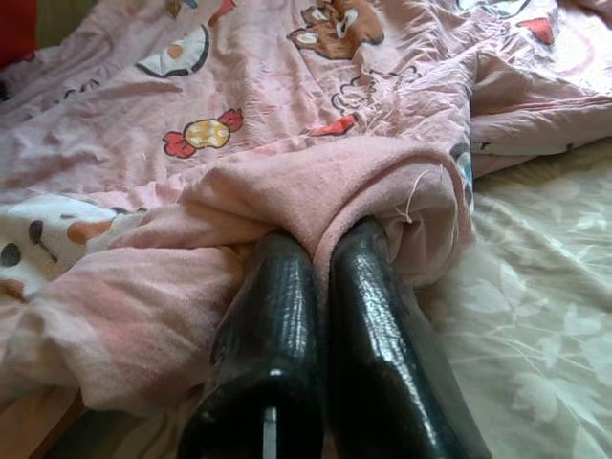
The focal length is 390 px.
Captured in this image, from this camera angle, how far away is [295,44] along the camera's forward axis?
649 millimetres

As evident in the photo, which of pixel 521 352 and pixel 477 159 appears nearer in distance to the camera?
pixel 521 352

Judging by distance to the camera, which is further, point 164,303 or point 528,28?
point 528,28

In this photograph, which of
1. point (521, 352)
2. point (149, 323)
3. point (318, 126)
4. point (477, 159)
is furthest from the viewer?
point (318, 126)

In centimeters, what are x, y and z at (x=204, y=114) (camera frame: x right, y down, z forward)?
(-14.0, -15.8, 53.8)

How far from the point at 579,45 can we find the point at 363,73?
326 mm

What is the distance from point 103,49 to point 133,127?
0.247 m

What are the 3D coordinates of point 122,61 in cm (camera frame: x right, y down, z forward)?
(-29.3, -26.8, 61.9)

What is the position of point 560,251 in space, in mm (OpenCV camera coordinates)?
(248, 24, 365)

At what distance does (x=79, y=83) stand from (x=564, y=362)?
27.97 inches

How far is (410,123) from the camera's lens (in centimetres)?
37.9

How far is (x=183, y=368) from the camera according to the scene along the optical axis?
0.087m

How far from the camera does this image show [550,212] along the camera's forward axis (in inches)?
15.62

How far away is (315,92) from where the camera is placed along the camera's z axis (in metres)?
0.551

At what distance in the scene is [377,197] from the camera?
93mm

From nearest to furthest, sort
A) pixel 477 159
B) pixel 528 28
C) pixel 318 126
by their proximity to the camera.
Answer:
pixel 477 159 → pixel 318 126 → pixel 528 28

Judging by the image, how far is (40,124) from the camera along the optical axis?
51.0 centimetres

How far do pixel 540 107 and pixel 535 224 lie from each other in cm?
14.1

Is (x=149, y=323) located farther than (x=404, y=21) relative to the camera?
No

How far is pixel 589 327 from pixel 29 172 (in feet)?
2.012

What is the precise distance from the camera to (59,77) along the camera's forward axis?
62.0cm

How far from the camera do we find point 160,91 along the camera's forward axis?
0.568 metres

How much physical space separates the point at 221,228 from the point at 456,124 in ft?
1.054
